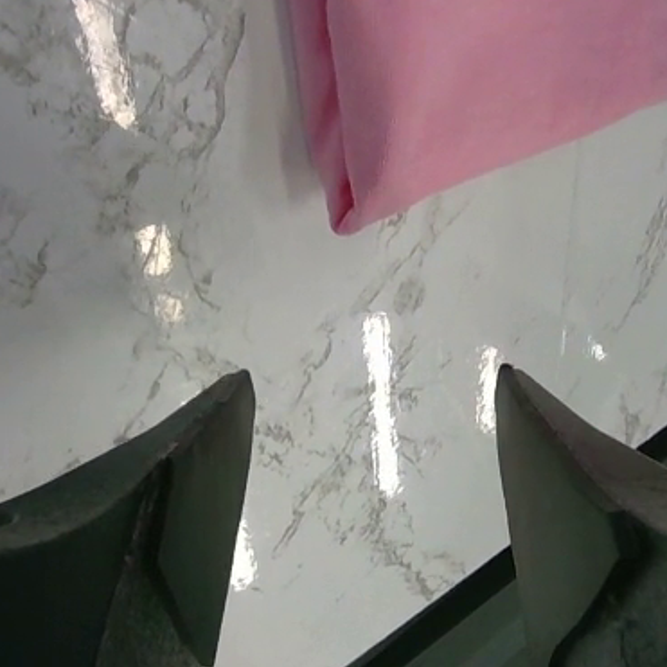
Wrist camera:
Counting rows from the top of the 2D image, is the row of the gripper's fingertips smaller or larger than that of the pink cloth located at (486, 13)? Larger
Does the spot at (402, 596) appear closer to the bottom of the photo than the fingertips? Yes
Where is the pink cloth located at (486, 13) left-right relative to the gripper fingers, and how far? Right 2.8 cm
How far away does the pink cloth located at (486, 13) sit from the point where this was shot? 17.2 cm
